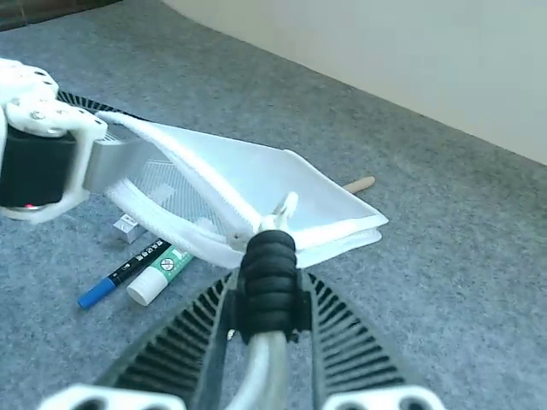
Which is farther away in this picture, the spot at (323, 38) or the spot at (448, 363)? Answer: spot at (323, 38)
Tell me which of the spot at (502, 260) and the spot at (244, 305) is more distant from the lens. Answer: spot at (502, 260)
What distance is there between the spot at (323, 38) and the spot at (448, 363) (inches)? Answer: 17.0
